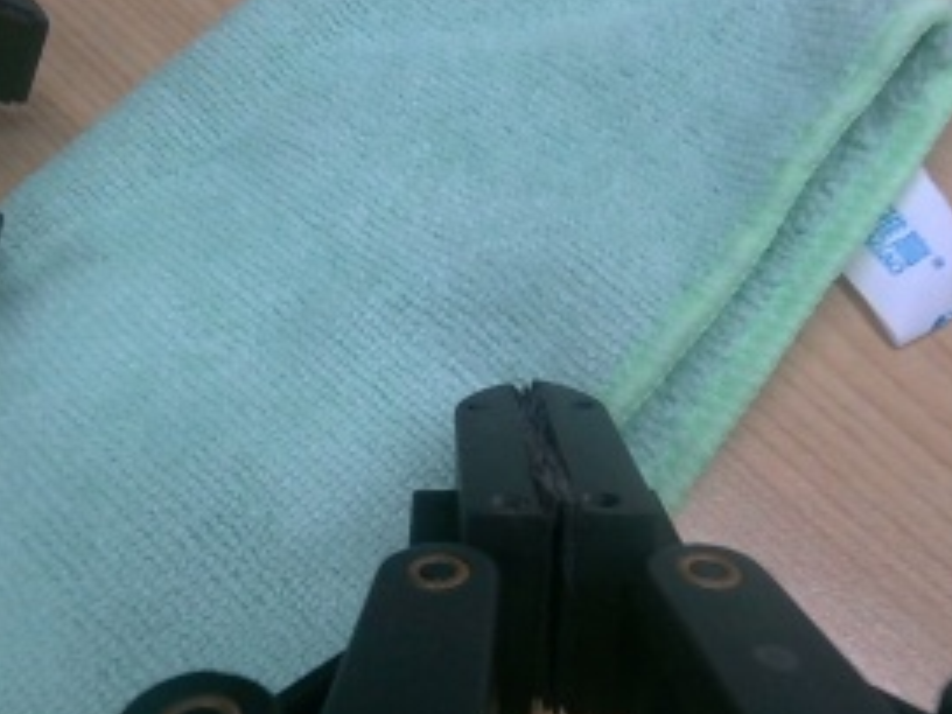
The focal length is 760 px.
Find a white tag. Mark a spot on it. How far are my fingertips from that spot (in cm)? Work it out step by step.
Where the fingertips would meet: at (517, 446), depth: about 11.2 cm
White tag: at (915, 271), depth: about 12.9 cm
Forward = object depth - fingertip depth = 12.9 - 11.2 = 1.7 cm
Right of the fingertips: about 6.9 cm
Down from the fingertips: about -2.9 cm
Total distance = sqrt(forward^2 + right^2 + down^2) = sqrt(1.7^2 + 6.9^2 + (-2.9)^2) = 7.7 cm
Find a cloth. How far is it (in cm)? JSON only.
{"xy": [446, 190], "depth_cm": 12.4}
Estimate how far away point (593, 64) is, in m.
0.14
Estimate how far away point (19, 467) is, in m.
0.11
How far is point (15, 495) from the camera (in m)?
0.10
